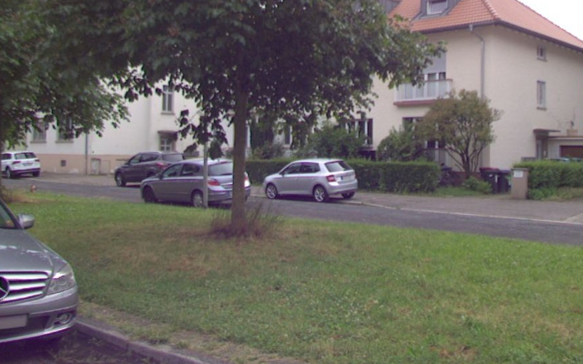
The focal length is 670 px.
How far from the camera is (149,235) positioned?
1195 cm

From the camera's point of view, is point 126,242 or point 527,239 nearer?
point 126,242

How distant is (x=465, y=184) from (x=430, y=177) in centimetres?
216

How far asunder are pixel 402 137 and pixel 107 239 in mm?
20083

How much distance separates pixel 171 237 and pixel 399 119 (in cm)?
2115

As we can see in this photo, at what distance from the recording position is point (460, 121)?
86.1ft

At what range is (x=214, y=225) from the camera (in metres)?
13.9

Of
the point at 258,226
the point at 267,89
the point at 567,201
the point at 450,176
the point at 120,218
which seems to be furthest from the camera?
the point at 450,176

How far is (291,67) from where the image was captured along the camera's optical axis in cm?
1260

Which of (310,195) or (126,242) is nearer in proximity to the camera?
(126,242)

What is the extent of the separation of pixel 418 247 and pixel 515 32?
65.3ft

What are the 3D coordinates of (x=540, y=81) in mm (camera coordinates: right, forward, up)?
(11992, 31163, 4700)

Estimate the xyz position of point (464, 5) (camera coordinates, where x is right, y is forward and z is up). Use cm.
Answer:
(803, 2997, 796)

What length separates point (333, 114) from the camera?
13.2 m

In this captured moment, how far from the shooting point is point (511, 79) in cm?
2904

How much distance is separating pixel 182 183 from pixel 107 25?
11187 mm

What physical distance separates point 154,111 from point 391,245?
3723cm

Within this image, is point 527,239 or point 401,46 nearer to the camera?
point 401,46

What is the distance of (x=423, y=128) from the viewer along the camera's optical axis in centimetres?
2650

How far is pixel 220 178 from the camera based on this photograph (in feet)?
64.3

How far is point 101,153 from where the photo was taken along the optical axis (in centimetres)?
4375

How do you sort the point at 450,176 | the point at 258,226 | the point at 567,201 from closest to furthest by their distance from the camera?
the point at 258,226 → the point at 567,201 → the point at 450,176

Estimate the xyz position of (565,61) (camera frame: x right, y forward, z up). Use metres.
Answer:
(14.12, 33.27, 6.03)
